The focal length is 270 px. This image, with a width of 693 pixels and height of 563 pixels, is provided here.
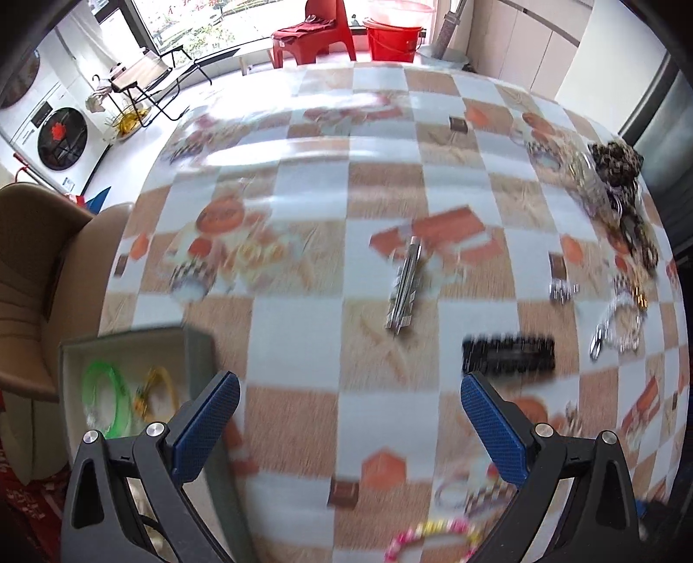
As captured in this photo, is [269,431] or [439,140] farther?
[439,140]

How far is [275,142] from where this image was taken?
23.6 cm

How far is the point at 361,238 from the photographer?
0.652 feet

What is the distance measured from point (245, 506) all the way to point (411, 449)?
0.436 feet

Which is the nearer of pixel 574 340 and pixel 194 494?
pixel 194 494

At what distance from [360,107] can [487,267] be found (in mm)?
215

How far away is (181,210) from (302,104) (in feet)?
0.593

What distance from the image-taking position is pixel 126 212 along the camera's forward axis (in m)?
0.387

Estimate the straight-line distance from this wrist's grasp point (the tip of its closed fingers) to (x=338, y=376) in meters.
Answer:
0.045

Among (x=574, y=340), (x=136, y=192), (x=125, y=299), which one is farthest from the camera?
(x=136, y=192)

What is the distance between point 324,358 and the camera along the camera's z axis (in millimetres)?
175

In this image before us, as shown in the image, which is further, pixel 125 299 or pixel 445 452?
pixel 125 299

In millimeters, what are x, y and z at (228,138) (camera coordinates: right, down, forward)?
(-138, -180, 245)

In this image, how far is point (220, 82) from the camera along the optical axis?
0.293 m

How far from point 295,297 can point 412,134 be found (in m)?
0.196

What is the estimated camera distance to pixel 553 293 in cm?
17.6

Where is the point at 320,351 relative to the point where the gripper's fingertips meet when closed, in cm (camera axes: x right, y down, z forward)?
(-1.9, 0.2, 4.6)

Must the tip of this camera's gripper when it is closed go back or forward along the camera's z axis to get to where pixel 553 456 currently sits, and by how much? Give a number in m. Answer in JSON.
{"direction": "back", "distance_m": 0.081}

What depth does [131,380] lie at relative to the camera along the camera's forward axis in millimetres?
169

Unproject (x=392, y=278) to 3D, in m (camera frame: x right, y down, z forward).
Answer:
(0.030, -0.013, 0.188)

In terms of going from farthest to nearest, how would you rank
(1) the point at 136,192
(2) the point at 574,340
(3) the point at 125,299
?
(1) the point at 136,192 → (3) the point at 125,299 → (2) the point at 574,340

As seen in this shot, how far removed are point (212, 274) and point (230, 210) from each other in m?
0.062

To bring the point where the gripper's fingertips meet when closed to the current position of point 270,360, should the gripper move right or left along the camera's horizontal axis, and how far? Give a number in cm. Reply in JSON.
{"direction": "left", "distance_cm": 5.5}

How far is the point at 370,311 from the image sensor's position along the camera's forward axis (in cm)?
18.2

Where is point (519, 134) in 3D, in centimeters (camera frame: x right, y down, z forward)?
(19.9, -19.0, 22.4)

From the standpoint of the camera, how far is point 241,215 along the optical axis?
0.699ft

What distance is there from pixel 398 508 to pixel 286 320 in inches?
6.20
